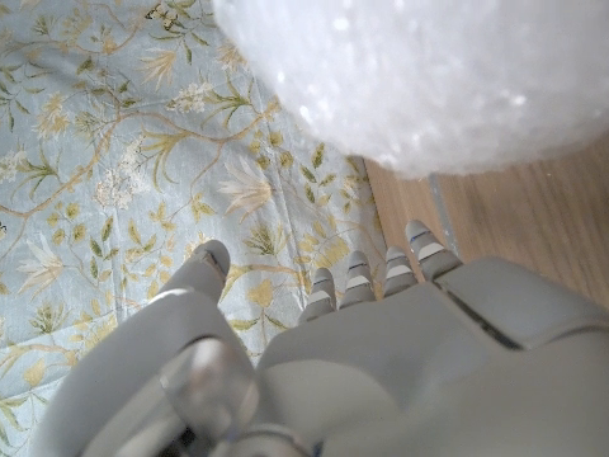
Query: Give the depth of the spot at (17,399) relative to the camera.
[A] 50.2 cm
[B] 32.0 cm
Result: A
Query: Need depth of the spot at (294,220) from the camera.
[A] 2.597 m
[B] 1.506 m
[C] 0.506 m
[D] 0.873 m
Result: C
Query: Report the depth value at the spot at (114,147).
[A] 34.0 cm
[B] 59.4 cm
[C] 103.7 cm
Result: B
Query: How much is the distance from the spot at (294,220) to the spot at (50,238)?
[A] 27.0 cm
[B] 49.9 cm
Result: B
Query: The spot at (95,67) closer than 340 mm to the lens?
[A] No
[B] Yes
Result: A
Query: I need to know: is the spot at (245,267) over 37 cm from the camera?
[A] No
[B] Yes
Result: B
